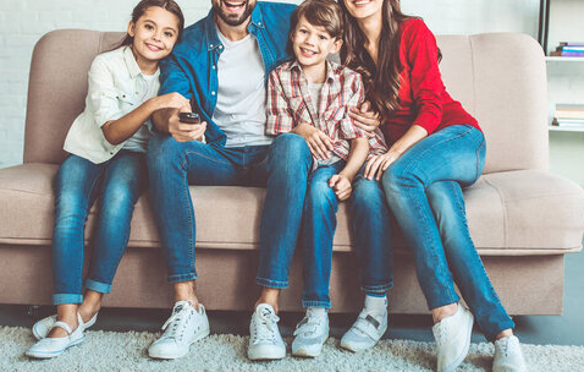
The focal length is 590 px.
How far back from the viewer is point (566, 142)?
3.45m

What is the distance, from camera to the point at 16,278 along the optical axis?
172cm

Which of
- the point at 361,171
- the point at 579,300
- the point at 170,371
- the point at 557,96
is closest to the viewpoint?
the point at 170,371

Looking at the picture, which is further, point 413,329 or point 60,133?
point 60,133

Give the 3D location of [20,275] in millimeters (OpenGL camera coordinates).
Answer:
(-782, -258, -1717)

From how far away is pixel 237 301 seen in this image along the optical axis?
1712mm

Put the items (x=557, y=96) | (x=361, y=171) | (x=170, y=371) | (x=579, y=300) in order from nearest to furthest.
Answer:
(x=170, y=371) → (x=361, y=171) → (x=579, y=300) → (x=557, y=96)

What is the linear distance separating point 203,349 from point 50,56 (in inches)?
47.1

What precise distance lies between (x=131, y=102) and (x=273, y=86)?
433 millimetres

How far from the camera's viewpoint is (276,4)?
6.58ft

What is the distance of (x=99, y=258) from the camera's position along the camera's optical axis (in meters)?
1.58

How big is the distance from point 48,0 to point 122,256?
283 cm

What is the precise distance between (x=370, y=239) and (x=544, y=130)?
88cm

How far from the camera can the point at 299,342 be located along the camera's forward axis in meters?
1.49

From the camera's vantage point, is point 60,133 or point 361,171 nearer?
point 361,171

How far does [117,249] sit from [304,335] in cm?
54

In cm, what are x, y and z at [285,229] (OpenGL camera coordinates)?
(-2, -11, -152)

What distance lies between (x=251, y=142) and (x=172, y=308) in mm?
555

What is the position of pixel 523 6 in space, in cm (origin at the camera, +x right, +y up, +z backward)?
(133, 103, -339)

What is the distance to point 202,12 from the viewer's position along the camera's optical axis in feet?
12.2

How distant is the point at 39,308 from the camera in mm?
1816

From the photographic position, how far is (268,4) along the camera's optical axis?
198 centimetres

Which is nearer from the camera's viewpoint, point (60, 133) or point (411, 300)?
point (411, 300)
